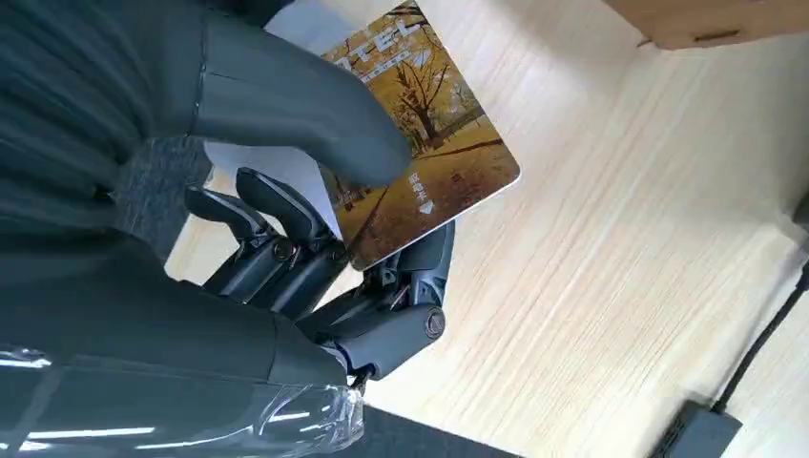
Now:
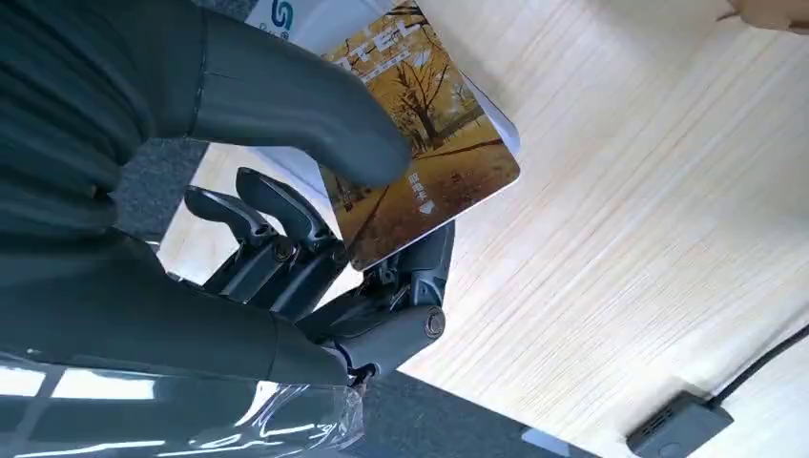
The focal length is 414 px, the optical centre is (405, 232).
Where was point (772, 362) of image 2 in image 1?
[757, 358]
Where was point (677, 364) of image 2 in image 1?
[674, 373]
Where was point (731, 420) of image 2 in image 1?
[740, 424]
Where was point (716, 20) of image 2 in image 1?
[635, 47]
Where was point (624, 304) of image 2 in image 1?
[612, 316]
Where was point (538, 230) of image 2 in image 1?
[521, 248]
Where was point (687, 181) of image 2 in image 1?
[643, 188]
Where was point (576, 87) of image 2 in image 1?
[533, 111]
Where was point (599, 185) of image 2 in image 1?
[569, 199]
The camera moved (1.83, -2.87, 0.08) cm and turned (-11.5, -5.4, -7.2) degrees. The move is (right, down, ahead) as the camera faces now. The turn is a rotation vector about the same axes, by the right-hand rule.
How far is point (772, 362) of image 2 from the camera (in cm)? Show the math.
Same point in image 1: (757, 358)
Lens distortion: small
Without the rotation = (757, 358) rotated by (11.5, 5.4, 7.2) degrees = (794, 325)
Disparity in y = 325 - 362 = -37 px
Pixels from centre = 325 - 232 = 93 px
Depth = (focal length * move down - pixels from centre * move ahead) / disparity = (414 * (-2.87) - 93 * 0.08) / (-37) = (-1188.18 - 7.44) / (-37) = -1195.62 / (-37) = 32.3 cm
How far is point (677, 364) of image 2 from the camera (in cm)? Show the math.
Same point in image 1: (674, 373)
Lens distortion: small
Without the rotation = (674, 373) rotated by (11.5, 5.4, 7.2) degrees = (700, 326)
Disparity in y = 326 - 364 = -38 px
Pixels from centre = 326 - 232 = 94 px
Depth = (focal length * move down - pixels from centre * move ahead) / disparity = (414 * (-2.87) - 94 * 0.08) / (-38) = (-1188.18 - 7.52) / (-38) = -1195.7 / (-38) = 31.5 cm
